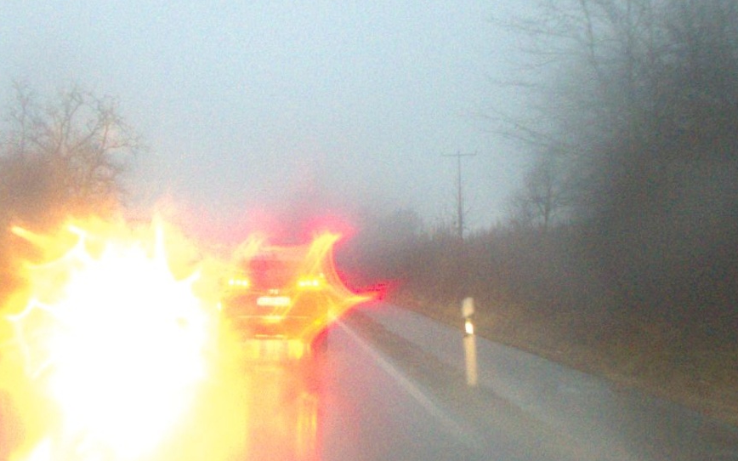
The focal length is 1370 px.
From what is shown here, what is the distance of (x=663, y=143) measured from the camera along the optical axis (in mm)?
30304

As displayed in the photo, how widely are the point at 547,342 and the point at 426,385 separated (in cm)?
1035

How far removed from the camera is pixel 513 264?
4156 cm

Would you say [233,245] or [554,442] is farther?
[233,245]

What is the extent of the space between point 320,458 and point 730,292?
40.8ft

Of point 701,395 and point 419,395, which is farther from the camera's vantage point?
point 701,395

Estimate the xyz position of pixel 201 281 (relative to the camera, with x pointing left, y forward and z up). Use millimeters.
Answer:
(2539, 20688, -727)

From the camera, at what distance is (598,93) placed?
115 feet

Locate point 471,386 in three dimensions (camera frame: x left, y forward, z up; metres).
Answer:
(-1.26, 16.99, -1.84)

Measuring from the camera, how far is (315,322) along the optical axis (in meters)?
20.8

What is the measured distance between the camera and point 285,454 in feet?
67.6

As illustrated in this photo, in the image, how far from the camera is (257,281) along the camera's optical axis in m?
20.7

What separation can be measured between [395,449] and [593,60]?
114ft

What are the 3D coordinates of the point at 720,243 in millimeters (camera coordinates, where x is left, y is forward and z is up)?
(-7601, 30144, -280)

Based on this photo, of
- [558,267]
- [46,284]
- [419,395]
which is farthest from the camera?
[558,267]

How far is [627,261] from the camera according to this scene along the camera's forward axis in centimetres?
4684

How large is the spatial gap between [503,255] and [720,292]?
1227 centimetres

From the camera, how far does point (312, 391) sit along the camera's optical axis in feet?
68.0

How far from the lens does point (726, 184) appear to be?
27023 millimetres

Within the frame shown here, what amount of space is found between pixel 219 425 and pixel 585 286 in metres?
39.0

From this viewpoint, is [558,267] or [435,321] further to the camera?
[558,267]

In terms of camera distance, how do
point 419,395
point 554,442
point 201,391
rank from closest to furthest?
point 554,442, point 419,395, point 201,391

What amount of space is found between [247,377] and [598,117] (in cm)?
1695
